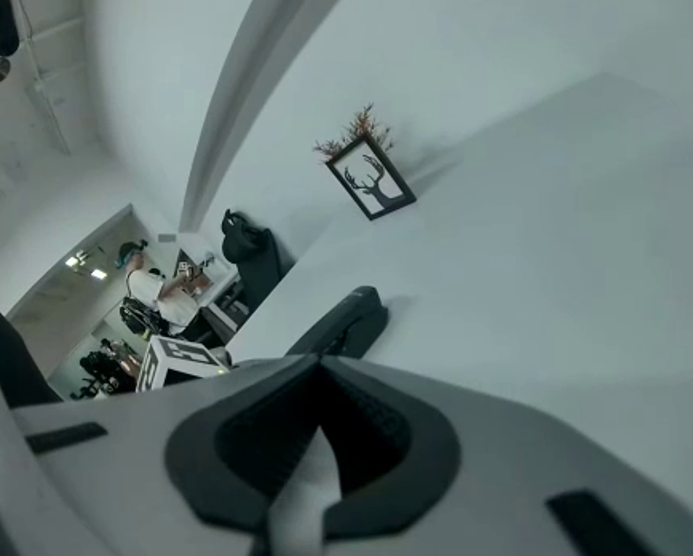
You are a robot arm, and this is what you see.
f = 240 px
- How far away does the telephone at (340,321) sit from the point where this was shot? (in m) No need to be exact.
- About 0.28m from the camera.
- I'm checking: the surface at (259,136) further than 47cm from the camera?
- yes
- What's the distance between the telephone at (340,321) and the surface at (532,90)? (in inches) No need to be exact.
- approx 27in
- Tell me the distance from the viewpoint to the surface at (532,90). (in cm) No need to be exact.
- 40cm from the camera.
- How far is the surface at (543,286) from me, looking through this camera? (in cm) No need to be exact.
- Approximately 19cm.
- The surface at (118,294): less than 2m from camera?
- no
